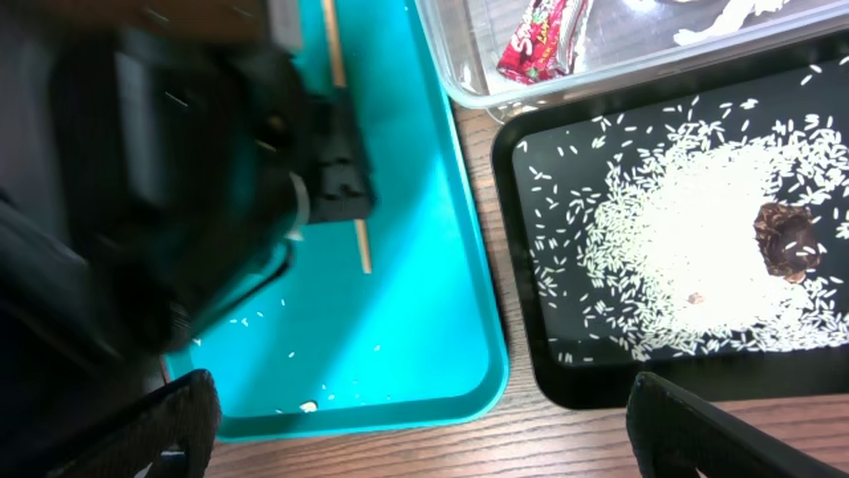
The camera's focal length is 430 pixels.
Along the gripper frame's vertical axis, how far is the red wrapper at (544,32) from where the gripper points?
Move the gripper 7.6cm up.
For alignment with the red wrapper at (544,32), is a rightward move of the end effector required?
yes
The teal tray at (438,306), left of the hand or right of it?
Should be right.
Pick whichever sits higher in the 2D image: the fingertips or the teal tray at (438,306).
In the 2D image, the teal tray at (438,306) appears higher than the fingertips.
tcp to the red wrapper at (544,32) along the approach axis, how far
21.7cm or so.
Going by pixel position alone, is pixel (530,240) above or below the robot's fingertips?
Pixel (530,240) appears above the robot's fingertips in the image.
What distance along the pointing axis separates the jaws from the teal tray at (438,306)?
That'd be 19.8cm.
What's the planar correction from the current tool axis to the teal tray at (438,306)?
It's 1.2cm right and 10.8cm down.
